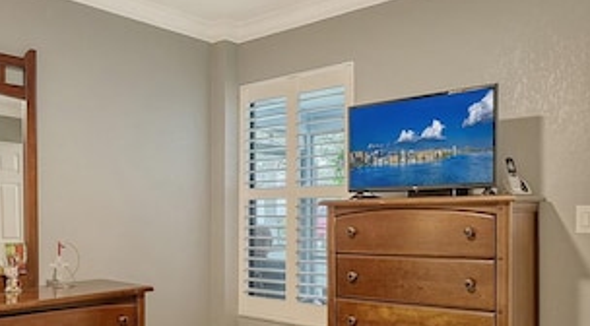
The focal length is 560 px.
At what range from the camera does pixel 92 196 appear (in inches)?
132

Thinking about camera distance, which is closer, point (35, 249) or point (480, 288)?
point (480, 288)

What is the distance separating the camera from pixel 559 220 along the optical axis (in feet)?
9.17

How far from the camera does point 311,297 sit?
3.69m

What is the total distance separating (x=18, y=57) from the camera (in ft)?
10.1

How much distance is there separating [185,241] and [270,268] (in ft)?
2.05

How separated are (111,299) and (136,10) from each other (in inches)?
73.2

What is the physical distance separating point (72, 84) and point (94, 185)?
602 mm

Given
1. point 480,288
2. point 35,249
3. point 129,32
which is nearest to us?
point 480,288

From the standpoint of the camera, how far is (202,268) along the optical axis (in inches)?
157

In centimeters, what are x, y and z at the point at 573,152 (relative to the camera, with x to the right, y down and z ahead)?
(134, -4, 277)

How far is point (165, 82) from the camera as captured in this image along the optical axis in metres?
3.83

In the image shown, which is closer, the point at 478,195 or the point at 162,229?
the point at 478,195

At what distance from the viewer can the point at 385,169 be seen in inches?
119

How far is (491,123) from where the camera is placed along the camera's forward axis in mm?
2675

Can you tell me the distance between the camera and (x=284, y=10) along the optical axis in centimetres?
386

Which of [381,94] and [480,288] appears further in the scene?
[381,94]

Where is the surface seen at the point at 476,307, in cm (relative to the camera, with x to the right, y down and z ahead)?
(79, 63, 244)

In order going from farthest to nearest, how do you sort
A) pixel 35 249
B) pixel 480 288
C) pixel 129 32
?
pixel 129 32
pixel 35 249
pixel 480 288

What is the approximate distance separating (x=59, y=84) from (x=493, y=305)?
259 centimetres

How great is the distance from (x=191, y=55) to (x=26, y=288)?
1.93 meters

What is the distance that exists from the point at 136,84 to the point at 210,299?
5.23ft

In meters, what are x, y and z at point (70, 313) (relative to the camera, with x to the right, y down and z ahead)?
(-1.09, 0.73, 2.65)
